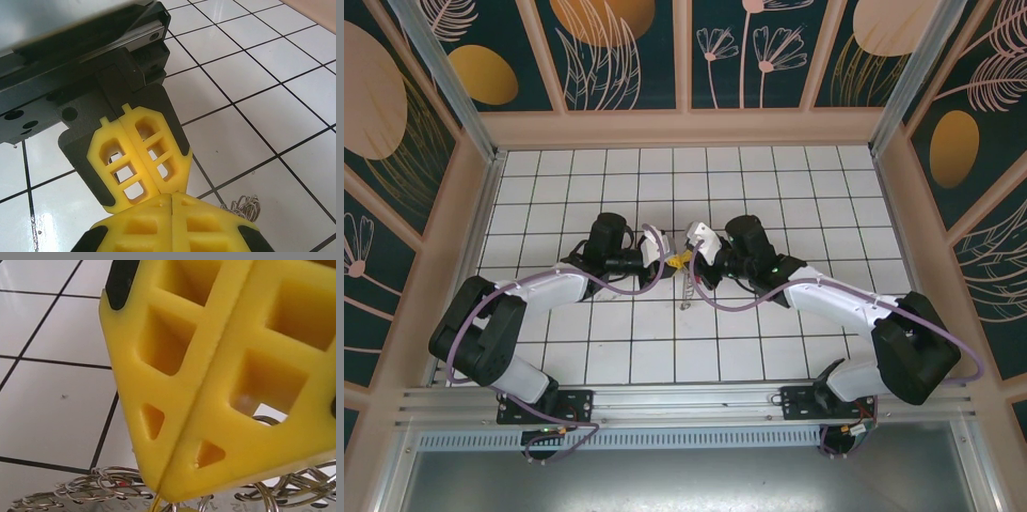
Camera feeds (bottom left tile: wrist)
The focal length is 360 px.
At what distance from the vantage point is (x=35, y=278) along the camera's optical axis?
0.414 metres

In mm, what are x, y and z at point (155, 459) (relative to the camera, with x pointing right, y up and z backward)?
(-2, -14, -68)

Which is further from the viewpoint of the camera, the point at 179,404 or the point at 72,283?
the point at 72,283

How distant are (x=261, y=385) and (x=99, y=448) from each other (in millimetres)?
205

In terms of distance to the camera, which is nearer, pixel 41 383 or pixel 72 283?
pixel 41 383

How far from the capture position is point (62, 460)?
25.3 centimetres

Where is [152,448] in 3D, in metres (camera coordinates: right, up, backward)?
(-0.003, -0.012, -0.068)

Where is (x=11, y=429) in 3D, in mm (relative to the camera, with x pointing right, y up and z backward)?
(-119, -33, -272)

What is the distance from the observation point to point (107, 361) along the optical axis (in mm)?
319

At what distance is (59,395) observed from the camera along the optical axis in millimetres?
293

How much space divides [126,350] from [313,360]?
1.34 inches

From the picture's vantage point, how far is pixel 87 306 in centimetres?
37.6

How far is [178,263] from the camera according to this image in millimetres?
68

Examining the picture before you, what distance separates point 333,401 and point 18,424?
26.3 cm

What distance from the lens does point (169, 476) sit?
68mm

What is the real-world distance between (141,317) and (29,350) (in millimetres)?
292

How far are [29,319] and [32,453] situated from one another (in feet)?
0.528

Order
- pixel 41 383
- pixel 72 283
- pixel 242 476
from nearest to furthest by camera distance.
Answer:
1. pixel 242 476
2. pixel 41 383
3. pixel 72 283

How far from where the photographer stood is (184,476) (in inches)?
2.61

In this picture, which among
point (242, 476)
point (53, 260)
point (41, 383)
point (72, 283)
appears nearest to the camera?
point (242, 476)

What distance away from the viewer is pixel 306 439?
0.055m
